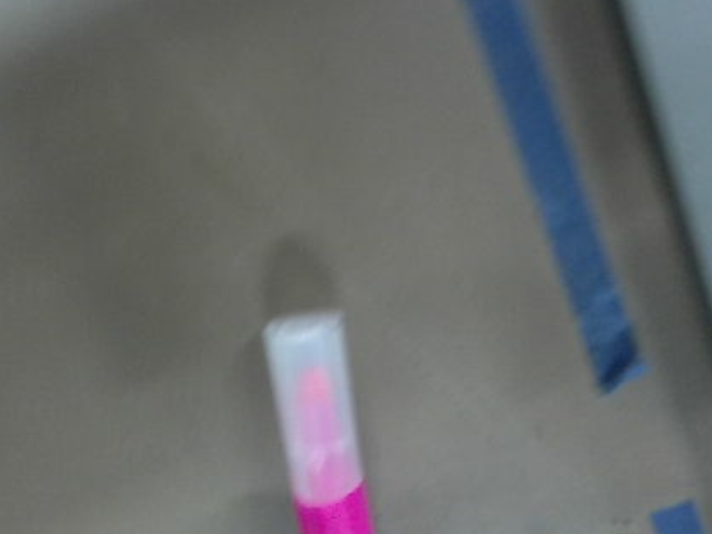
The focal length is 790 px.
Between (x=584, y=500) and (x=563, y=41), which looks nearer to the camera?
(x=563, y=41)

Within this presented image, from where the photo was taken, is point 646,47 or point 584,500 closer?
point 646,47

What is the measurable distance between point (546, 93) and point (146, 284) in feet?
0.293

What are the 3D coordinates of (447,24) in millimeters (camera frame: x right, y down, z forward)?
(17, -46, 154)

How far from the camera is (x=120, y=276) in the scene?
0.535 ft

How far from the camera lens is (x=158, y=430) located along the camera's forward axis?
0.559 ft

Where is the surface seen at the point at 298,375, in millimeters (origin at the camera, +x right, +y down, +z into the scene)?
(-12, 22, 161)

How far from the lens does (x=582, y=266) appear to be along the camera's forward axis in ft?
0.542

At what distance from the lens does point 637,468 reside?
0.175 m

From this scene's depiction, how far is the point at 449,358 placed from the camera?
0.554 ft

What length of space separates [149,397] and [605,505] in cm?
10.3

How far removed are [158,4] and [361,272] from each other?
0.217 feet

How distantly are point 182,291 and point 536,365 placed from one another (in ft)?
0.250

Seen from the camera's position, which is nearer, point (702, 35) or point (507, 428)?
point (702, 35)

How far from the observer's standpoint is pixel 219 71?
155 mm

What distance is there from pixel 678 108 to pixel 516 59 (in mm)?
31

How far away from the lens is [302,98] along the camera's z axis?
0.157m

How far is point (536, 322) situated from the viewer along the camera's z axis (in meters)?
0.168

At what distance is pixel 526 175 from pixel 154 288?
0.260ft

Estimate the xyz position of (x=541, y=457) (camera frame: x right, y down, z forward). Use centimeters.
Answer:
(4.0, 4.2, 17.4)

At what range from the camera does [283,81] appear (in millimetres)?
156
